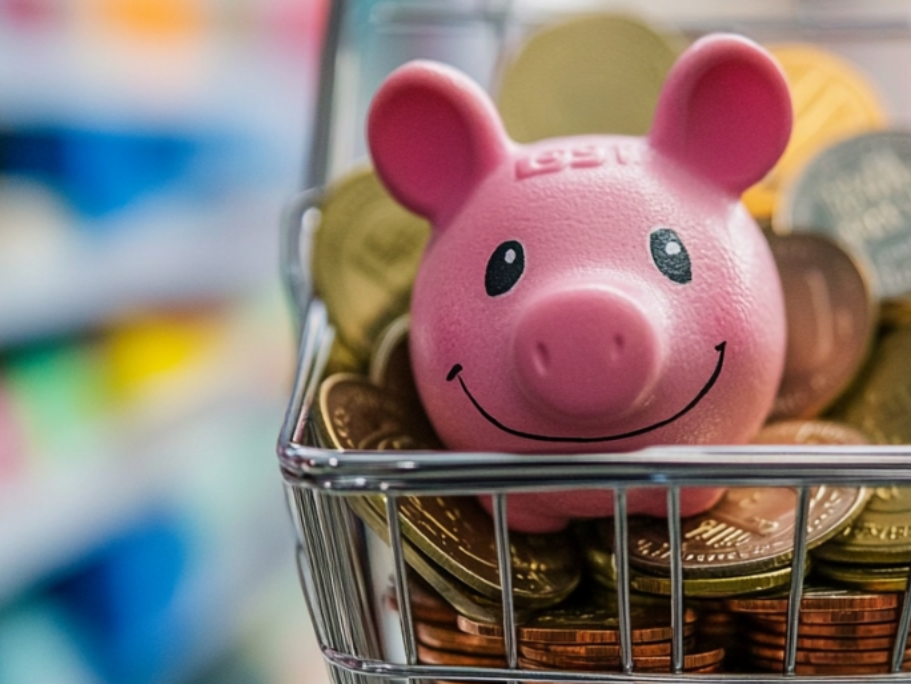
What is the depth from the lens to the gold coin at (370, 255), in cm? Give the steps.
Edges: (365, 167), (360, 367)
Real span across the view ~ 2.2 cm
Span in the image = sqrt((365 - 360)**2 + (367 - 167)**2) = 200 px
Focal length ~ 1810 px
Distance = focal length * real span / span in the image = 1810 * 2.2 / 200 = 19.9 cm
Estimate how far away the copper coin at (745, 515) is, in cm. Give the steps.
Edges: (599, 583), (865, 437)
Real span across the view ~ 2.8 cm
Span in the image = sqrt((865 - 599)**2 + (583 - 437)**2) = 303 px
Distance = focal length * real span / span in the image = 1810 * 2.8 / 303 = 16.7 cm
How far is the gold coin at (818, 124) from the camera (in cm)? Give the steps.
Edges: (770, 47), (769, 221)
Real span across the view ~ 2.3 cm
Span in the image = sqrt((770 - 769)**2 + (221 - 47)**2) = 174 px
Distance = focal length * real span / span in the image = 1810 * 2.3 / 174 = 23.9 cm
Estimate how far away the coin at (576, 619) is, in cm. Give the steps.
Edges: (456, 619), (697, 619)
Real span across the view ~ 2.2 cm
Span in the image = 697 - 456 = 241 px
Distance = focal length * real span / span in the image = 1810 * 2.2 / 241 = 16.5 cm
